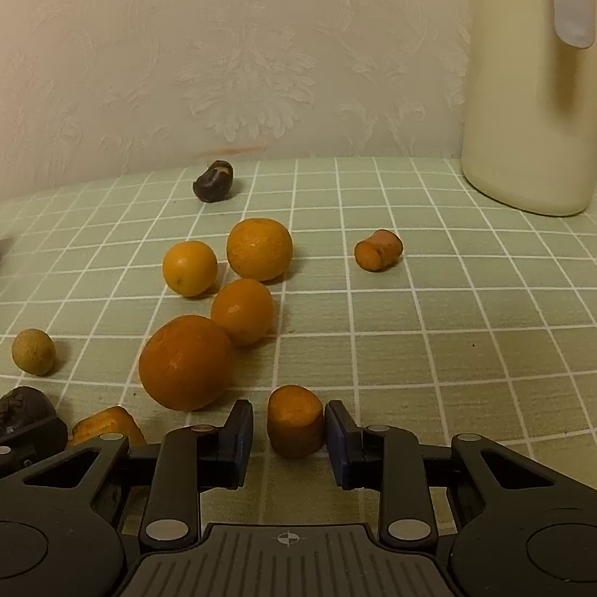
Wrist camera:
[request] Distance from the large orange at (185, 363) to the cream jug at (537, 90)?
[reply] 11.6 inches
[request] Depth-wise, the smaller orange at (242, 310) or the small orange stub at (378, 250): which comes first?
[reply] The smaller orange
[request] how wide would u say the small orange stub at (378, 250) is
[reply] 1.2 inches
[request] distance from camera to the short orange chunk at (294, 427)?
[reply] 5.2 inches
